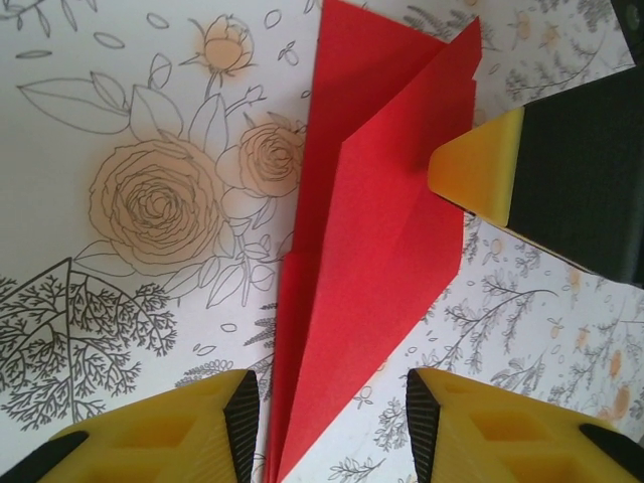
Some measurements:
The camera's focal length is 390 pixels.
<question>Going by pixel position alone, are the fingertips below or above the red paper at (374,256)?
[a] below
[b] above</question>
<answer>a</answer>
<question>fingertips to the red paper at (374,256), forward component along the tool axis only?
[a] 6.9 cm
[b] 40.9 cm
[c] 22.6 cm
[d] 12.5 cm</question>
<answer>a</answer>
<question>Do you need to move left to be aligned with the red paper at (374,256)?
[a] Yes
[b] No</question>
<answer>b</answer>
